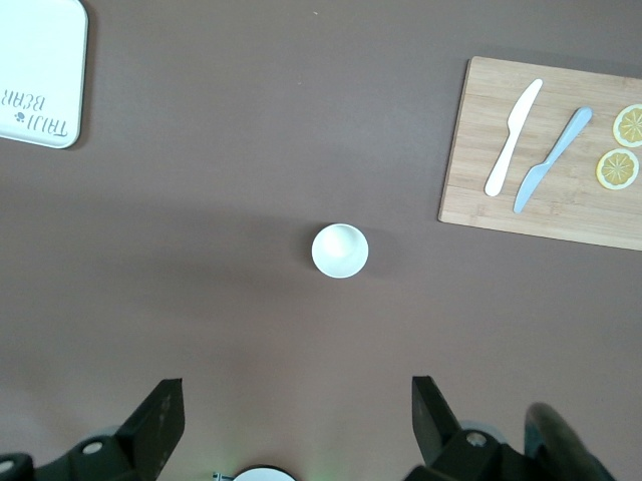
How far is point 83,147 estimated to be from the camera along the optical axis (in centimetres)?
60.0

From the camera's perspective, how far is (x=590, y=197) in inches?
22.63

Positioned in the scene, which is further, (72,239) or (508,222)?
(72,239)

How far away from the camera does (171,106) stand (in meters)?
0.58

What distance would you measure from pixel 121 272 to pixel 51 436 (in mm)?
350

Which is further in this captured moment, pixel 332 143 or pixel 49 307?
pixel 49 307

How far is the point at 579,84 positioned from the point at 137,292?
2.443ft

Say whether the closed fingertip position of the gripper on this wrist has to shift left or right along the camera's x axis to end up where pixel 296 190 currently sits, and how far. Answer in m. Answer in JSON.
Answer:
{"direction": "left", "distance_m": 0.031}

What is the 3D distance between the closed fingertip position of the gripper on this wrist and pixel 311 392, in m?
0.54

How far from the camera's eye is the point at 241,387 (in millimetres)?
666

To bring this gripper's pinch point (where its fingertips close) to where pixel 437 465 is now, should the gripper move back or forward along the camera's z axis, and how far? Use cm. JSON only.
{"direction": "back", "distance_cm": 7.1}

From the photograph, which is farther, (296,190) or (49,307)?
(49,307)

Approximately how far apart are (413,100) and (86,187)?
1.724 ft

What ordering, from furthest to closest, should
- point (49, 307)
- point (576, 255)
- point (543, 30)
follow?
1. point (49, 307)
2. point (576, 255)
3. point (543, 30)

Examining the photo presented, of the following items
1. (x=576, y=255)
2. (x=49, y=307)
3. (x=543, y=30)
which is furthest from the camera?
(x=49, y=307)

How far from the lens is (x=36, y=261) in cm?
63.8

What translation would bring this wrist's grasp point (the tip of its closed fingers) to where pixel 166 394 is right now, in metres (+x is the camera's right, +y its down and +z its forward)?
(-0.044, -0.007, -0.029)

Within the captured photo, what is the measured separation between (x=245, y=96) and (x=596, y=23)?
1.673ft

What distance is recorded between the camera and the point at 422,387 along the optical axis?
13.8cm

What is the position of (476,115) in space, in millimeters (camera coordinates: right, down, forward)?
(223, -183, 560)

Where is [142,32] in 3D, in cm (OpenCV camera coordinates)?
(-26.6, -30.9, 56.6)

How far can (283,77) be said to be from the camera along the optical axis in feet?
1.87

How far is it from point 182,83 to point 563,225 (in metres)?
0.61

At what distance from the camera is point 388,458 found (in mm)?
681

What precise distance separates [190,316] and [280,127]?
34.1 cm

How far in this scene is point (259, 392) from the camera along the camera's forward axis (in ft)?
2.19

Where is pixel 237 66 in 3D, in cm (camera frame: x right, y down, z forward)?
(-12.7, -25.9, 57.0)
